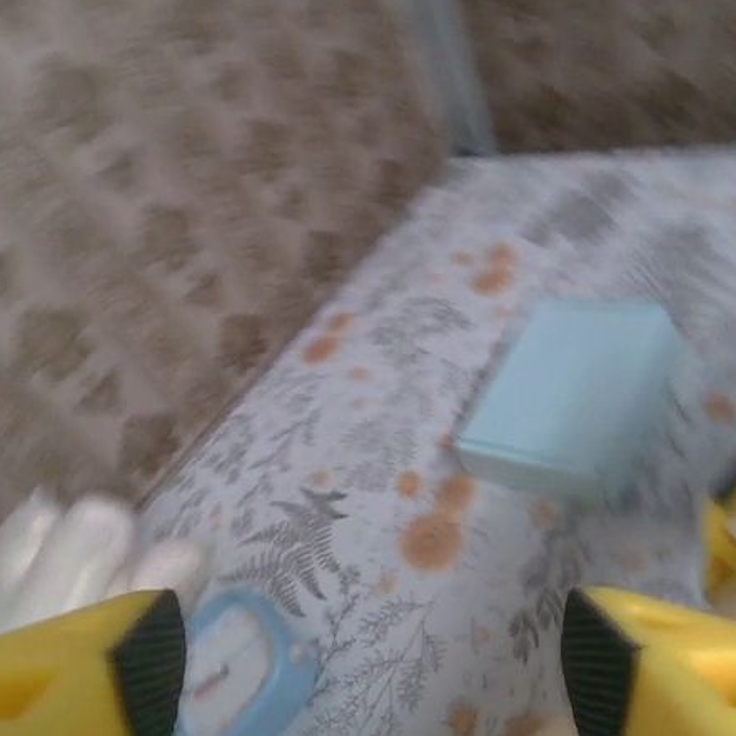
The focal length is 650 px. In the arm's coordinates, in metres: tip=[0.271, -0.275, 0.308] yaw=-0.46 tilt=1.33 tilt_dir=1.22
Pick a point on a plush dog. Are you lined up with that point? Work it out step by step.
Plush dog: pixel (72, 556)
Spot straight below the gripper: below the picture
Error right in the picture ~ -0.269 m
Error up in the picture ~ 0.181 m
Picture right, in the arm's axes = (cos(yaw), sin(yaw)) = (cos(-0.46), sin(-0.46)) = (0.896, -0.444)
Picture up, in the arm's axes = (-sin(yaw), cos(yaw)) = (0.444, 0.896)
Move = error right * picture right + error up * picture up = -0.269 * (0.896, -0.444) + 0.181 * (0.444, 0.896) = (-0.161, 0.282) m
Goal = tip + move = (0.271, -0.275) + (-0.161, 0.282) = (0.110, 0.007) m
Length of the move = sqrt((-0.161)**2 + 0.282**2) = 0.325 m
Lined up (within 0.02 m)? 0.325 >= 0.02, so no
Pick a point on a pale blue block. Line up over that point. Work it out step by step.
Pale blue block: pixel (571, 399)
Spot straight below the gripper: below the picture
Error right in the picture ~ 0.039 m
Error up in the picture ~ 0.270 m
Picture right, in the arm's axes = (cos(yaw), sin(yaw)) = (cos(-0.46), sin(-0.46)) = (0.896, -0.444)
Picture up, in the arm's axes = (-sin(yaw), cos(yaw)) = (0.444, 0.896)
Move = error right * picture right + error up * picture up = 0.039 * (0.896, -0.444) + 0.270 * (0.444, 0.896) = (0.155, 0.225) m
Goal = tip + move = (0.271, -0.275) + (0.155, 0.225) = (0.426, -0.050) m
Length of the move = sqrt(0.155**2 + 0.225**2) = 0.273 m
Lined up before moving (within 0.02 m)? 0.273 >= 0.02, so no
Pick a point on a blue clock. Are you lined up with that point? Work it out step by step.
Blue clock: pixel (239, 671)
Spot straight below the gripper: below the picture
Error right in the picture ~ -0.201 m
Error up in the picture ~ 0.135 m
Picture right, in the arm's axes = (cos(yaw), sin(yaw)) = (cos(-0.46), sin(-0.46)) = (0.896, -0.444)
Picture up, in the arm's axes = (-sin(yaw), cos(yaw)) = (0.444, 0.896)
Move = error right * picture right + error up * picture up = -0.201 * (0.896, -0.444) + 0.135 * (0.444, 0.896) = (-0.120, 0.210) m
Goal = tip + move = (0.271, -0.275) + (-0.120, 0.210) = (0.151, -0.065) m
Length of the move = sqrt((-0.120)**2 + 0.210**2) = 0.242 m
Lined up (within 0.02 m)? 0.242 >= 0.02, so no
